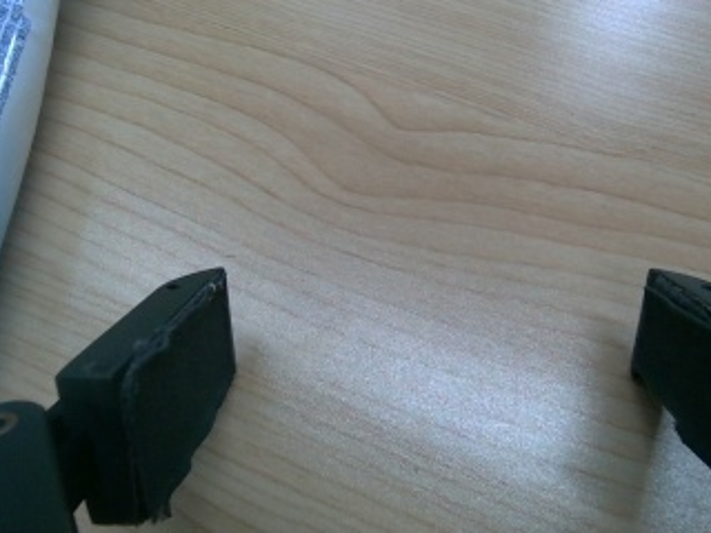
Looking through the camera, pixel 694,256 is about 109 mm away.
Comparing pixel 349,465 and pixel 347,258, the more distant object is pixel 347,258.
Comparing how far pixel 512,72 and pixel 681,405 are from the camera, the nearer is pixel 681,405.
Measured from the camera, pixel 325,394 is 101 mm away.
